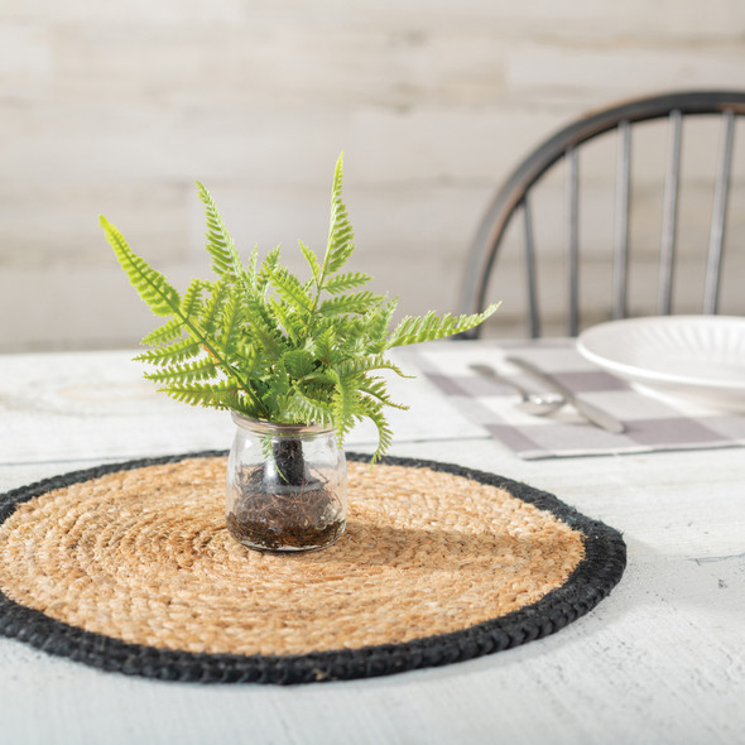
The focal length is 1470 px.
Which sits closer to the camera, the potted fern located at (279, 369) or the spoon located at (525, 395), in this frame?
potted fern
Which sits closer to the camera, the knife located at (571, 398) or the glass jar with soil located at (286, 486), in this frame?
glass jar with soil
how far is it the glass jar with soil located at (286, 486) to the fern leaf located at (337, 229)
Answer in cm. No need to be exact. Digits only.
16
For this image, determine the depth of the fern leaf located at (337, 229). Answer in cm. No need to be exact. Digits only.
89
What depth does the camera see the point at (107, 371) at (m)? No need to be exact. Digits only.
1.32
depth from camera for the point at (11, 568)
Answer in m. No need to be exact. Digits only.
0.86
